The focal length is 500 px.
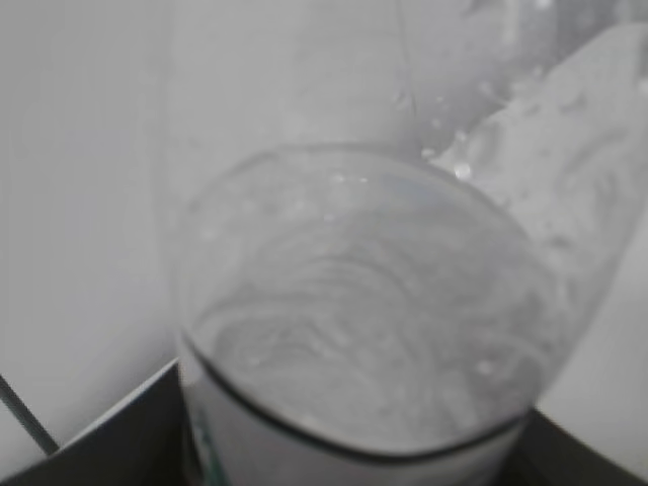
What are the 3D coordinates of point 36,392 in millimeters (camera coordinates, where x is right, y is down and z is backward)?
(-155, 90, -272)

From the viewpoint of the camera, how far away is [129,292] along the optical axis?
0.975ft

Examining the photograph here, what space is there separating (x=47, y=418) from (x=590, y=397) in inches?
10.92

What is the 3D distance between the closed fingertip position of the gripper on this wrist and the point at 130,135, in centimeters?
20.7

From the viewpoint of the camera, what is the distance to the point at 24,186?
25.1cm

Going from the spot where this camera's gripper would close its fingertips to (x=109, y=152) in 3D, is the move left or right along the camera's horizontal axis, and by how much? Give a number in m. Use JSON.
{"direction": "left", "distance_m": 0.119}

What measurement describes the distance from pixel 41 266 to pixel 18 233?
0.021m

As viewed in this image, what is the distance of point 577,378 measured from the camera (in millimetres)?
226

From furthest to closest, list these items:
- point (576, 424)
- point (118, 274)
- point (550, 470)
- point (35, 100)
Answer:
point (118, 274), point (35, 100), point (576, 424), point (550, 470)

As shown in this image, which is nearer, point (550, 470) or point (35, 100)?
point (550, 470)

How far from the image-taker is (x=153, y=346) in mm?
312

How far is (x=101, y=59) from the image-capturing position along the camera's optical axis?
0.261 m

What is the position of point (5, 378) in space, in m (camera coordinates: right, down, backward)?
(-0.165, 0.079, -0.260)

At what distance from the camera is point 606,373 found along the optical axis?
22.5 cm

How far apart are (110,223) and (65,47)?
0.094m

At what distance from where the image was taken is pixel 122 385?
0.306 m

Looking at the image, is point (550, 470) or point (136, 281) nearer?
point (550, 470)

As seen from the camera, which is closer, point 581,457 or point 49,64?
point 581,457

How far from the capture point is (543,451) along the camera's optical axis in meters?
0.074

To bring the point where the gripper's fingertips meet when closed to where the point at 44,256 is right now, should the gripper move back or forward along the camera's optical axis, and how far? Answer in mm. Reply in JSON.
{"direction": "forward", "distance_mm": 143}

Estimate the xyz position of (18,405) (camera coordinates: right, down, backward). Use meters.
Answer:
(-0.162, 0.095, -0.266)

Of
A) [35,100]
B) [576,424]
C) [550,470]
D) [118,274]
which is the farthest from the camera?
[118,274]

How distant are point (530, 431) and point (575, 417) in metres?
0.156

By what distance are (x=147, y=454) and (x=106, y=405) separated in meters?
0.265

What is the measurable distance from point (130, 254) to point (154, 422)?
0.231 metres

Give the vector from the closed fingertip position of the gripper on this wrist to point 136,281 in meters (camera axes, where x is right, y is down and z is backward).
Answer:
(-0.114, 0.001, -0.177)

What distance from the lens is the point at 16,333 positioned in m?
0.260
